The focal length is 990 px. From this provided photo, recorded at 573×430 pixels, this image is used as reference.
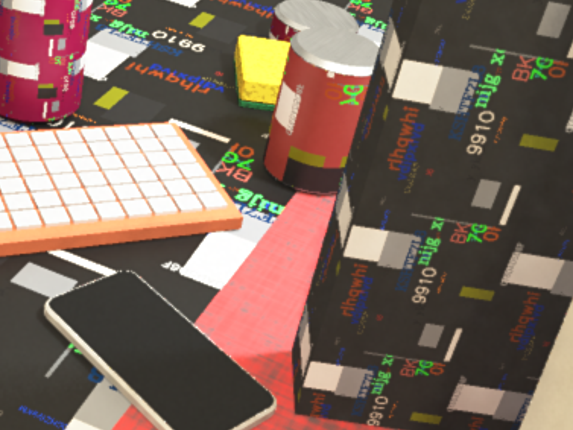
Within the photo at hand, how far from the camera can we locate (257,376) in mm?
580

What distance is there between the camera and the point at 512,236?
1.624 feet

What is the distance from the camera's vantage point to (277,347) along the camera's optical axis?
0.605 meters

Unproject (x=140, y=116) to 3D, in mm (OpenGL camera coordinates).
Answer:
(-119, 81, -801)

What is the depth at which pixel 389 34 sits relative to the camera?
1.558 ft

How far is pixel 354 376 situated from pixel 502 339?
81mm

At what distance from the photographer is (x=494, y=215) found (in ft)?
1.599

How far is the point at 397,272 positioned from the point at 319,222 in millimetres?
226

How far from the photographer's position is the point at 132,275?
61.7 cm

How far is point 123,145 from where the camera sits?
726 mm

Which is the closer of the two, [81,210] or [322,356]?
[322,356]

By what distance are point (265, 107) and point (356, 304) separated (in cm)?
36.8

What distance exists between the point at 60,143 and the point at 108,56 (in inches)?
7.30

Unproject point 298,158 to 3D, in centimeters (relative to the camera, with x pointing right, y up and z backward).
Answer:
(0.9, 4.2, -73.9)

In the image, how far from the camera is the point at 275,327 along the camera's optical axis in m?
0.620

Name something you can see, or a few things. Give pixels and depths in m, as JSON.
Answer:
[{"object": "jar", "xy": [35, 18], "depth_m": 0.700}, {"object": "can", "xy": [318, 108], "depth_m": 0.713}, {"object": "box", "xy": [485, 161], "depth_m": 0.470}]

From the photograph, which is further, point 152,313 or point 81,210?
point 81,210
